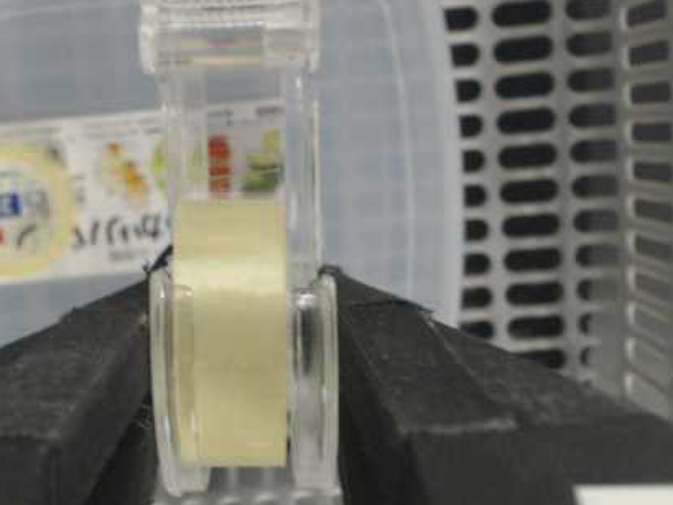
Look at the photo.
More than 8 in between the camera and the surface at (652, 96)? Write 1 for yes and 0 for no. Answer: 1
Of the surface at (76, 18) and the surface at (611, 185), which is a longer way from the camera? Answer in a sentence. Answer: The surface at (611, 185) is the farther one.
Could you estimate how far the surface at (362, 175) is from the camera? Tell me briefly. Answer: About 14.2 in.
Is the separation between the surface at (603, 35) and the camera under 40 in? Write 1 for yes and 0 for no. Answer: 1
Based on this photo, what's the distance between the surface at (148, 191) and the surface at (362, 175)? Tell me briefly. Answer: 2.9 in
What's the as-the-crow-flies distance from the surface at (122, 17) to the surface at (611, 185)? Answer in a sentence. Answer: My estimate is 8.2 in.
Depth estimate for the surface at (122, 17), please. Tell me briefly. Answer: Approximately 13.6 in.
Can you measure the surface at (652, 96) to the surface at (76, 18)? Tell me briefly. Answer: Just about 8.5 in.
